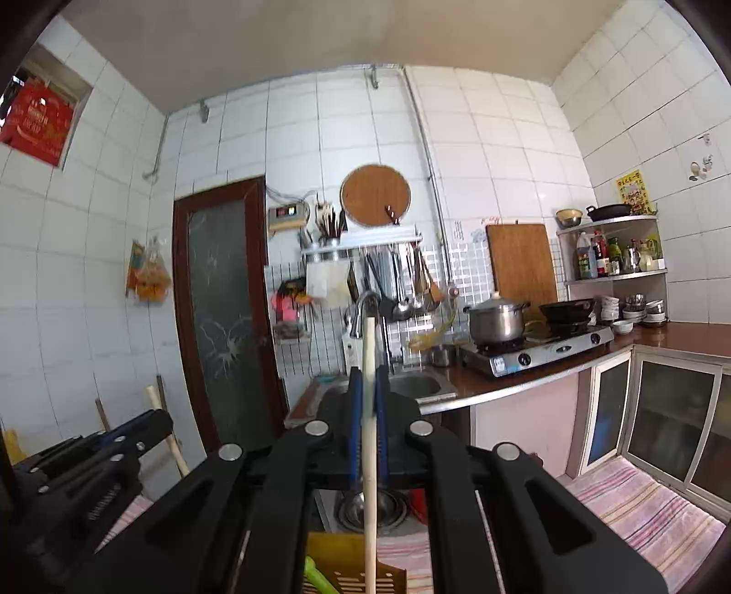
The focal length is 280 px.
Query: Which is at a greater distance from the camera, the surface at (x=540, y=430) or the surface at (x=340, y=122)?
Result: Probably the surface at (x=340, y=122).
Query: How far is the surface at (x=559, y=298) away from the surface at (x=459, y=120), in metres?
Result: It's about 1.27 m.
Query: For this photo, is the surface at (x=539, y=362) or the surface at (x=255, y=416) closer to the camera?
Result: The closer one is the surface at (x=539, y=362).
Query: Could you tell me how far apart the surface at (x=540, y=430) and the surface at (x=567, y=400) really are, in metres?
Result: The distance is about 0.17 m.
Query: How much distance separates the camera from the surface at (x=459, y=120), in metres?
Result: It's 1.45 m away.
Query: what depth is the surface at (x=567, y=400) at
Report lengths in metres.
Result: I'd say 0.91 m.
